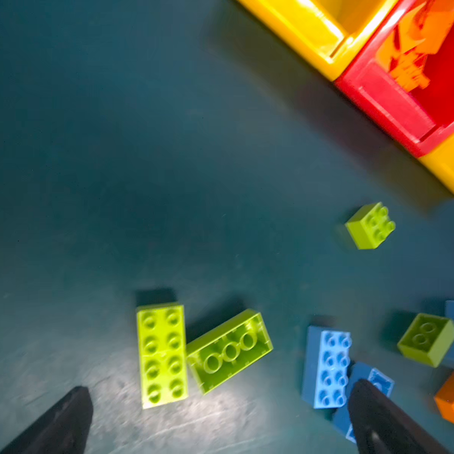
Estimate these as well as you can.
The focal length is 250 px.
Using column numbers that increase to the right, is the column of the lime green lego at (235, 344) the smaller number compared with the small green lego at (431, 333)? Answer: Yes
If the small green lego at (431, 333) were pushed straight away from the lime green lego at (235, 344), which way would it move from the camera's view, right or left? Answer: Right
